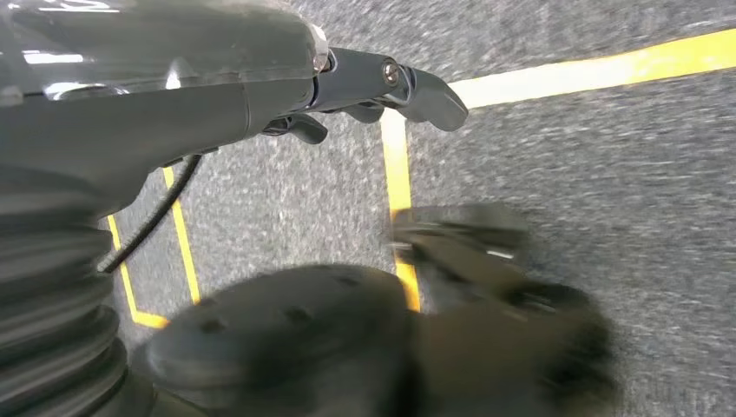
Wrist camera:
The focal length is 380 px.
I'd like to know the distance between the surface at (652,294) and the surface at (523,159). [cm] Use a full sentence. The straight-line distance between the surface at (652,294) and the surface at (523,159) is 9.5 cm.
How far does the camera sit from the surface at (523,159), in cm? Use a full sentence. The distance between the lens and the surface at (523,159) is 20.9 cm.
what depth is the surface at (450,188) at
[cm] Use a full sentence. The surface at (450,188) has a depth from the camera of 23.6 cm.
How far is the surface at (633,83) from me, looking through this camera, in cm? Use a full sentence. In camera coordinates, the surface at (633,83) has a depth of 17.5 cm.
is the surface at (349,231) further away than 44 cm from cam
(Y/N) N
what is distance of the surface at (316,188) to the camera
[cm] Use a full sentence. The distance from the camera to the surface at (316,188) is 29.5 cm.
